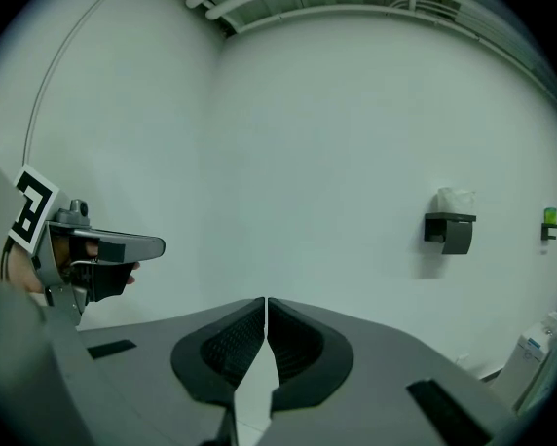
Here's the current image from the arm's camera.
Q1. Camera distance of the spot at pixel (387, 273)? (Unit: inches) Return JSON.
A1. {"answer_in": 19.0}

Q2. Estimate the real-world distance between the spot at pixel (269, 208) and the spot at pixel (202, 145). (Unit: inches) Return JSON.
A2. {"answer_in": 21.7}

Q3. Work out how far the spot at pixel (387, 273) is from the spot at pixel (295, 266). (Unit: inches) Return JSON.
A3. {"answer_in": 14.4}

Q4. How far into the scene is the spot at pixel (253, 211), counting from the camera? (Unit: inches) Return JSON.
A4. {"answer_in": 25.1}

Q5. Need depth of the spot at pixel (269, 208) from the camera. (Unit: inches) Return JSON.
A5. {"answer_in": 24.3}

